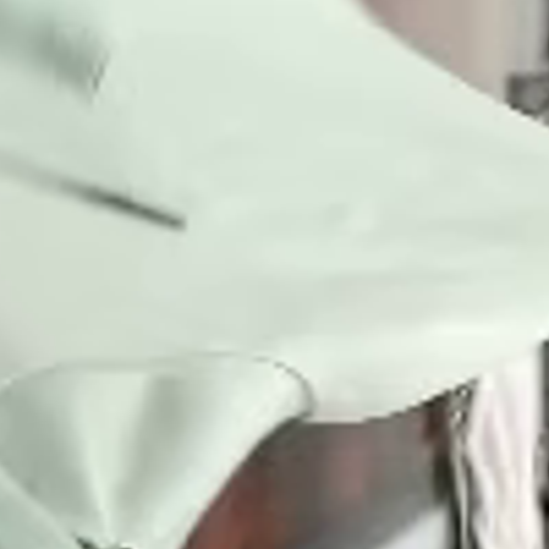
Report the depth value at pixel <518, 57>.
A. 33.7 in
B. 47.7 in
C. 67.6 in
B.
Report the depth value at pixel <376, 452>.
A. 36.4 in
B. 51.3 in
A.
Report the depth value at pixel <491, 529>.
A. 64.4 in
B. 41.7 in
B.
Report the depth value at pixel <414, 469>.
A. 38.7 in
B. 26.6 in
A.
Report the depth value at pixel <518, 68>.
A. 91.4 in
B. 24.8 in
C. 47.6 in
C.
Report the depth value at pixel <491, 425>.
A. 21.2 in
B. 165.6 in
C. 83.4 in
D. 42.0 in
D.
